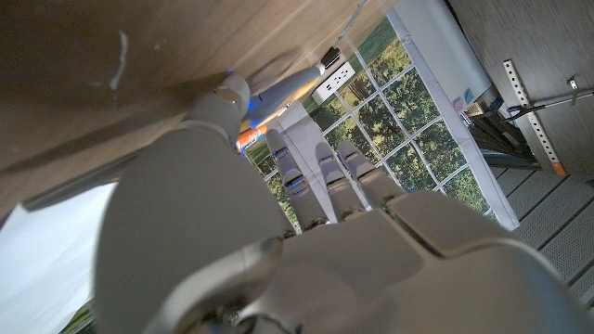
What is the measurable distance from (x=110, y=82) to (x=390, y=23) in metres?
0.852

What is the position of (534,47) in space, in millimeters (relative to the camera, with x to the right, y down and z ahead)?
(1354, -637, 1159)

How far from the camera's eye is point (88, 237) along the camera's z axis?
174 mm

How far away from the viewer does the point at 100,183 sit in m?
0.116

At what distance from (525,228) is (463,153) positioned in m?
1.260

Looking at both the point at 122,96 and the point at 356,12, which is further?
the point at 356,12

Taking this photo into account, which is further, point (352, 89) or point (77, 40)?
point (352, 89)

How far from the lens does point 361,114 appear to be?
0.751 m

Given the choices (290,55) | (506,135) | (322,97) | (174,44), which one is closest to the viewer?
(174,44)

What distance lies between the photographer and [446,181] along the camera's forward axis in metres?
0.774

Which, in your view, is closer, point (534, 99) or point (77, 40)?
point (77, 40)

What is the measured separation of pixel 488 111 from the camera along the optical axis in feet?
5.146

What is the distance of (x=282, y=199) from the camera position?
734mm

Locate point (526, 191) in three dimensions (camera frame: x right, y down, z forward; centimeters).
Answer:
(181.2, 14.3, 159.9)

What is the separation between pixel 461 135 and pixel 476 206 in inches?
10.27

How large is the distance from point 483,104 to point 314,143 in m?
1.629

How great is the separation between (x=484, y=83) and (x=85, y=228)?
7.089 ft

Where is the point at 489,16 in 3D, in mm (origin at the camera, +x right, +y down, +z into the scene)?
(1168, -846, 1225)

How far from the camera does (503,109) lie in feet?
5.025

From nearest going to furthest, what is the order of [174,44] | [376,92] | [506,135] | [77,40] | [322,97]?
[77,40] < [174,44] < [322,97] < [376,92] < [506,135]

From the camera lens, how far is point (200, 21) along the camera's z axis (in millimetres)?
73

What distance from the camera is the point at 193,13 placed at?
2.69 inches

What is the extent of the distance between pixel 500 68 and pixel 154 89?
197.5 centimetres
